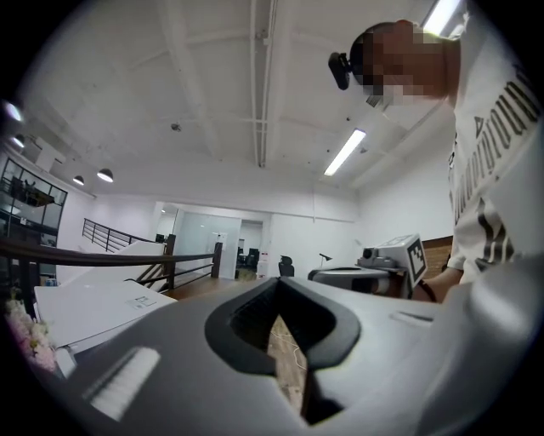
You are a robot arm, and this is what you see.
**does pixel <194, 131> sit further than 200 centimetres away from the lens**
Yes

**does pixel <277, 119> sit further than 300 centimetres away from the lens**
No

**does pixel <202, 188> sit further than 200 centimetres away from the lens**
Yes

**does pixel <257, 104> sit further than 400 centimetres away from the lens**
No

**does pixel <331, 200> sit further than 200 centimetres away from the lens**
Yes

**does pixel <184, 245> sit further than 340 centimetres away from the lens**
Yes

